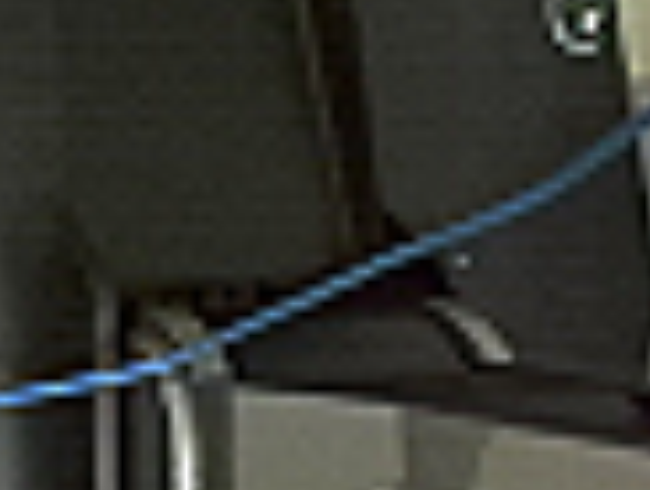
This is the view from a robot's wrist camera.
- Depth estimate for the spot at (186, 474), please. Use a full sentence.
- The estimated depth of the spot at (186, 474) from the camera is 0.383m.
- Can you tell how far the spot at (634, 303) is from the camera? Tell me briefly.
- The depth of the spot at (634, 303) is 0.694m.
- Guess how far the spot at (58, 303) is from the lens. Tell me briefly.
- From the lens, the spot at (58, 303) is about 0.424m away.
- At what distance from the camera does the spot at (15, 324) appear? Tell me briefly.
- The spot at (15, 324) is at a depth of 0.420m.
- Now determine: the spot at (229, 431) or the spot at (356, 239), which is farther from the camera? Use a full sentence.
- Of the spot at (229, 431) and the spot at (356, 239), the one farther from the camera is the spot at (356, 239).
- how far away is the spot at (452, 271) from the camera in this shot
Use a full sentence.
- Seen from the camera, the spot at (452, 271) lies at a depth of 0.596m.
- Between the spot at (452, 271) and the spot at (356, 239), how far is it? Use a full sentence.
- From the spot at (356, 239) to the spot at (452, 271) it is 0.059m.
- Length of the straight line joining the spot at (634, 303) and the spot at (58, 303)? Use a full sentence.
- A string stretched from the spot at (634, 303) to the spot at (58, 303) would measure 0.413m.
